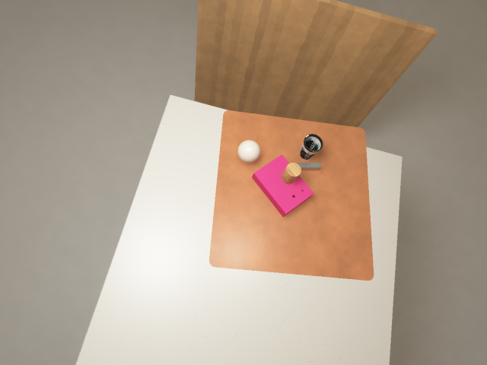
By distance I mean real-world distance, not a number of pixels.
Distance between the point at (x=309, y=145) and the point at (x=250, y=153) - 17cm
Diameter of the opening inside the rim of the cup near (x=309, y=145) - 4cm
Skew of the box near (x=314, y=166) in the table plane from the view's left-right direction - 3°
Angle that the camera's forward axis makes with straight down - 22°
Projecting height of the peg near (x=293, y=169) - 5cm
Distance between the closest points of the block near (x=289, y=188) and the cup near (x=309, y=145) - 5cm
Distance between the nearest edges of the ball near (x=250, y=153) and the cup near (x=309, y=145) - 11cm
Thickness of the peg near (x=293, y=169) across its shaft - 4cm
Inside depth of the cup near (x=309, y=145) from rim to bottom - 7cm
